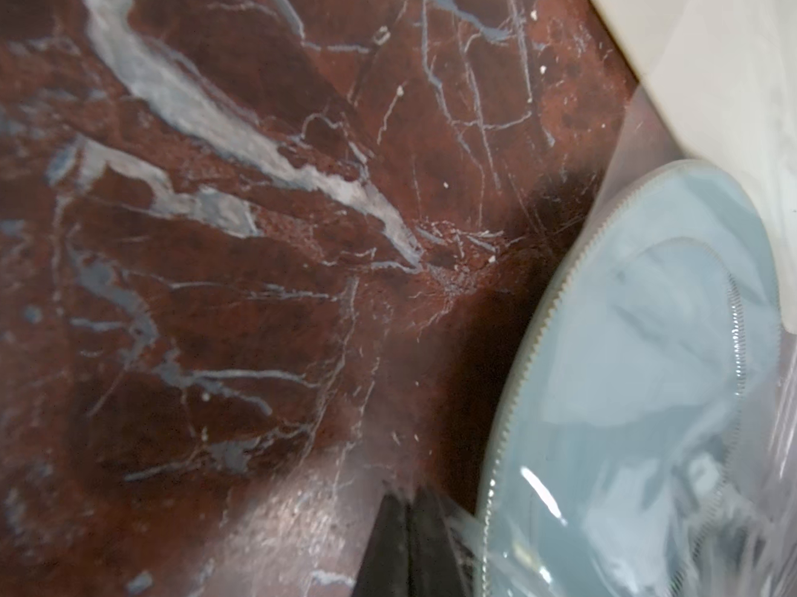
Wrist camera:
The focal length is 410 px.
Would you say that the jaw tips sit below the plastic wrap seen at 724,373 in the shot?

Yes.

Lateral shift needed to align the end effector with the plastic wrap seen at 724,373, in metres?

0.164m right.

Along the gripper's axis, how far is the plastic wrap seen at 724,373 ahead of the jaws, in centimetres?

Roughly 10.6cm.

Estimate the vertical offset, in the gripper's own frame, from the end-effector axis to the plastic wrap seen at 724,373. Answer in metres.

0.049m down.

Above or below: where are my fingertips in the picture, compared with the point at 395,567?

Above.

